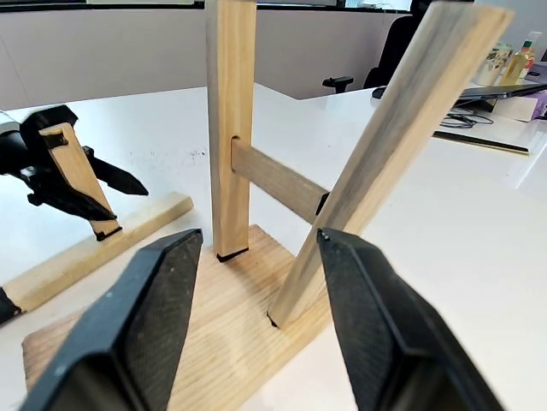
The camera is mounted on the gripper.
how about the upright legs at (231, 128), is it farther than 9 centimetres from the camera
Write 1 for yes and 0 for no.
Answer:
1
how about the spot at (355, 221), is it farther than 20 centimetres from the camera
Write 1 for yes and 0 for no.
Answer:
0
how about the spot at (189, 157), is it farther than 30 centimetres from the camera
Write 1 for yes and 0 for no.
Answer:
1
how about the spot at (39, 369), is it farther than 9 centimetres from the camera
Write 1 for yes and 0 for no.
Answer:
1
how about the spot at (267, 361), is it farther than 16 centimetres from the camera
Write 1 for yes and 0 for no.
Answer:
1
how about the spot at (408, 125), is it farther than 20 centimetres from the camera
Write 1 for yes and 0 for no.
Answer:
0
